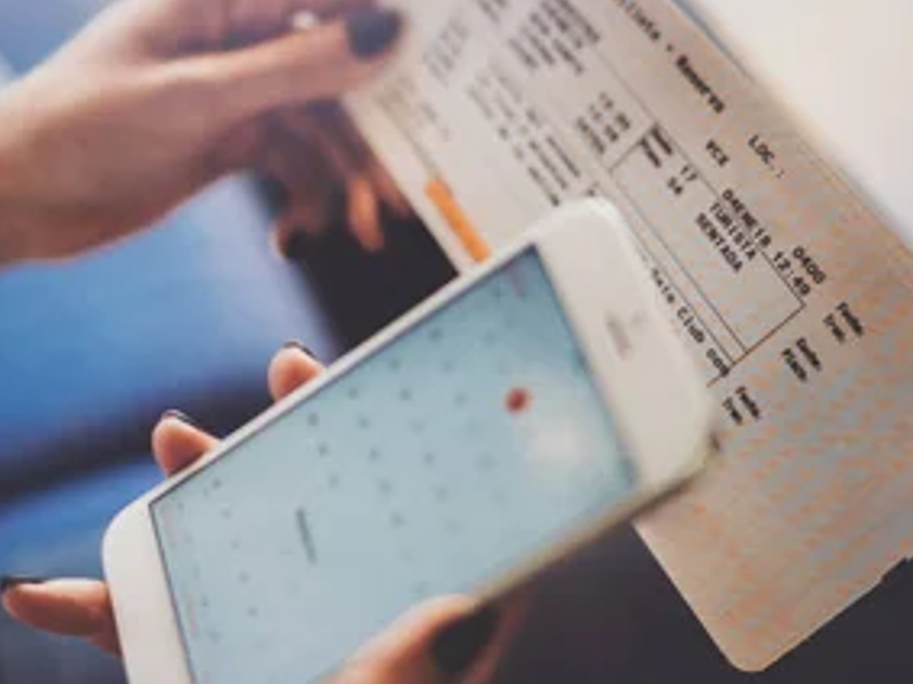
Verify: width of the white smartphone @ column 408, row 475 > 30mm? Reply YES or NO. YES.
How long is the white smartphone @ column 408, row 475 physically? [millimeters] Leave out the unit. 137
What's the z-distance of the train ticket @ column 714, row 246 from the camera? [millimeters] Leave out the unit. 324
